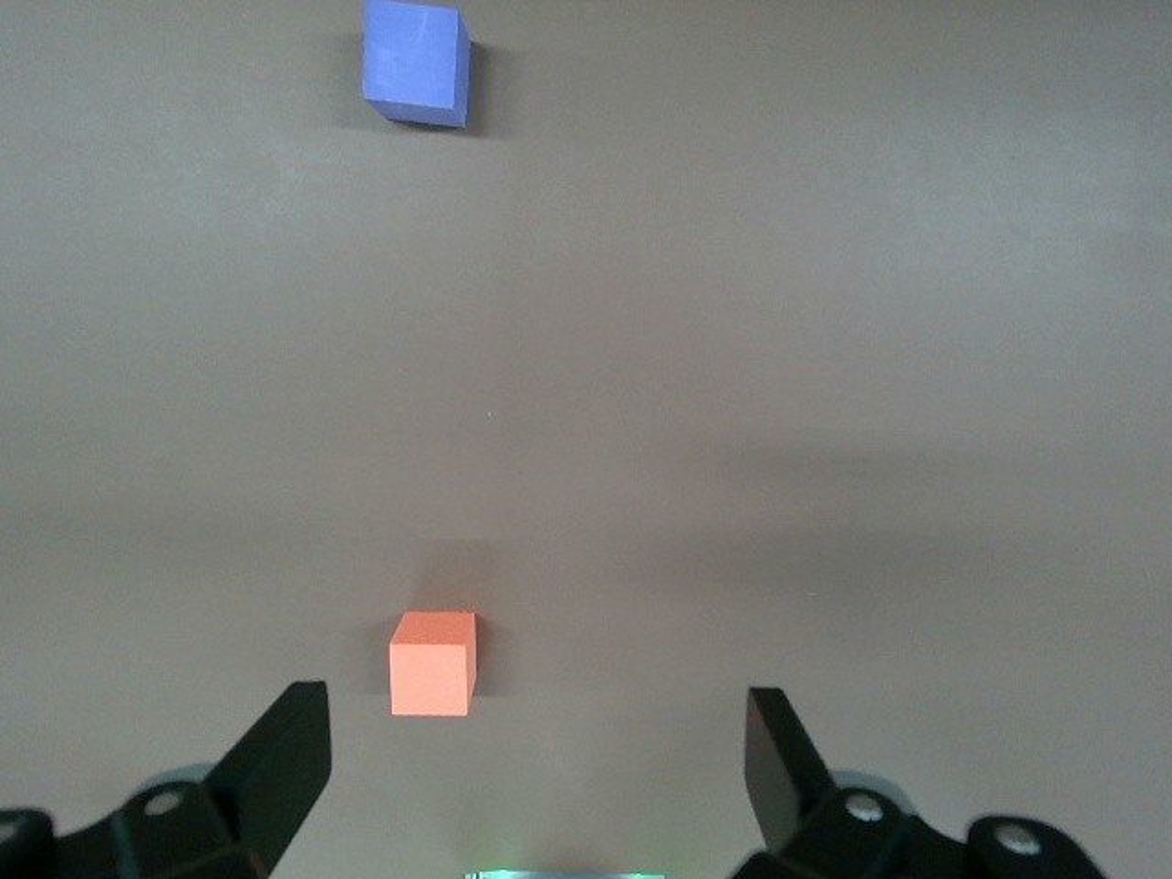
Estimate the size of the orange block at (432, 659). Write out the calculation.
Real size ≈ 8.2 cm
Edges: (432, 612), (432, 715)
Apparent size = 715 - 612 = 103 px
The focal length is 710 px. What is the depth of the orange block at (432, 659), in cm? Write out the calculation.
Depth = focal length * real size / apparent size = 710 * 8.2 / 103 = 56.5 cm
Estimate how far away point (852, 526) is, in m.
0.60
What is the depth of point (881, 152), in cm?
53.8
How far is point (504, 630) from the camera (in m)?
0.61
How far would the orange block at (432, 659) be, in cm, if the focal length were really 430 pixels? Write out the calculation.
Depth = focal length * real size / apparent size = 430 * 8.2 / 103 = 34.2 cm
